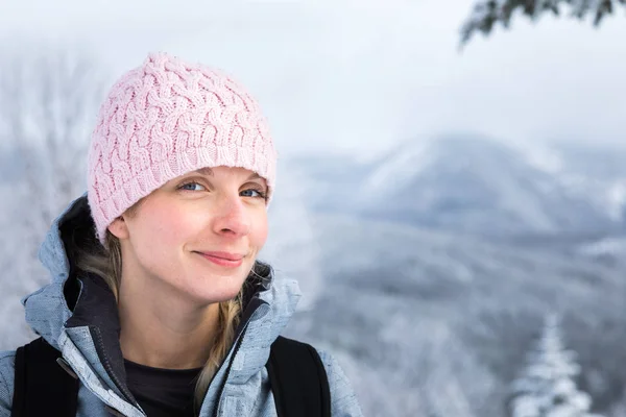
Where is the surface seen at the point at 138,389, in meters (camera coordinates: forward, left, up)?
(1.23, 0.31, -0.32)

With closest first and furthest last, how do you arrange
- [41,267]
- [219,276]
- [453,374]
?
[219,276]
[41,267]
[453,374]

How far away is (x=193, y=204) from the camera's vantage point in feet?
3.77

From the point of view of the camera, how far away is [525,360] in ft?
11.8

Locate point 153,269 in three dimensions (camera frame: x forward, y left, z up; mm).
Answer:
(1175, 274, -105)

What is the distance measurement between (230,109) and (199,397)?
0.51 m

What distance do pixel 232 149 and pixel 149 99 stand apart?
0.17 meters

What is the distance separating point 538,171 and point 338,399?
10.3 feet

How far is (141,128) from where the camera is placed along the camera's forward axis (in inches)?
46.2

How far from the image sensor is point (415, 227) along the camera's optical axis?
394 centimetres

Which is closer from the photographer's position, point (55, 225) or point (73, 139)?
point (55, 225)

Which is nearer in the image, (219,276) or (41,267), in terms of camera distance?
(219,276)

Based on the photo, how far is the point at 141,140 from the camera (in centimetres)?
117

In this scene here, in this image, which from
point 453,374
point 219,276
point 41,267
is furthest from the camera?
point 453,374

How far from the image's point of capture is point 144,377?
1243 millimetres

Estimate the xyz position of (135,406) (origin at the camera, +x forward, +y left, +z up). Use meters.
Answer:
(1.11, 0.29, -0.32)

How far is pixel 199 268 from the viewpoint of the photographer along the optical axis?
3.75 feet

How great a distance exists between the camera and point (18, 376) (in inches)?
44.6

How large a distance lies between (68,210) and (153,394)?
0.40 meters

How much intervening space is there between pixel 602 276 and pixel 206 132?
10.6 ft

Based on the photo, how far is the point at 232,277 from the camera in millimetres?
1155

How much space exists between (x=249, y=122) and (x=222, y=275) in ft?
0.93

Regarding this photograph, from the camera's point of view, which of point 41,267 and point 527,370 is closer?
point 41,267
